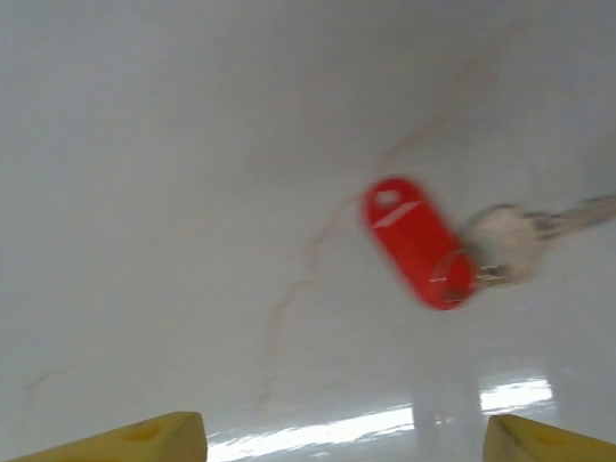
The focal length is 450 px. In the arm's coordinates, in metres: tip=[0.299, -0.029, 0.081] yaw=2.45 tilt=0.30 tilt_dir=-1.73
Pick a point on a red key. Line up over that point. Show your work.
Red key: pixel (419, 243)
Spot straight below the gripper: (374, 328)
Offset right in the image ≈ 0.014 m
Offset up in the image ≈ 0.031 m
Image right, in the arm's axes = (cos(yaw), sin(yaw)) = (cos(2.45), sin(2.45)) = (-0.770, 0.638)
Image up, in the arm's axes = (-sin(yaw), cos(yaw)) = (-0.638, -0.770)
Move = offset right * image right + offset up * image up = 0.014 * (-0.770, 0.638) + 0.031 * (-0.638, -0.770) = (-0.031, -0.015) m
New position = tip + move = (0.299, -0.029) + (-0.031, -0.015) = (0.268, -0.044) m
Length of the move = sqrt((-0.031)^2 + (-0.015)^2) = 0.034 m
Lined up already (within 0.02 m)? 0.034 >= 0.02, so no
